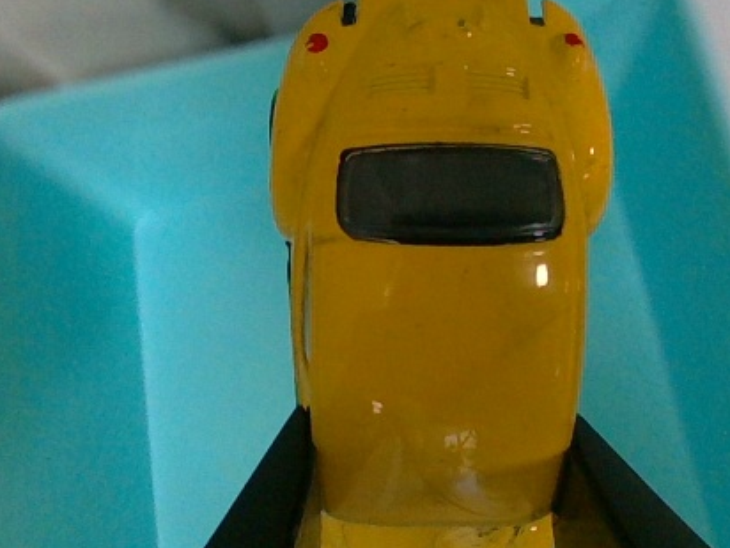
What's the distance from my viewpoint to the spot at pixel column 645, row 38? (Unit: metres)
0.232 metres

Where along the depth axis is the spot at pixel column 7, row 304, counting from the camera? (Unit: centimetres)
23.0 centimetres

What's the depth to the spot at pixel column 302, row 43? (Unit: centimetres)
9.4 centimetres

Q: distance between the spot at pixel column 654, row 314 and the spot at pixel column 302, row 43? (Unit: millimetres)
229 millimetres

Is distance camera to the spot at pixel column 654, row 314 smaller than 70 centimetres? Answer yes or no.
yes

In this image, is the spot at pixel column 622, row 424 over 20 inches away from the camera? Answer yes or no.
no

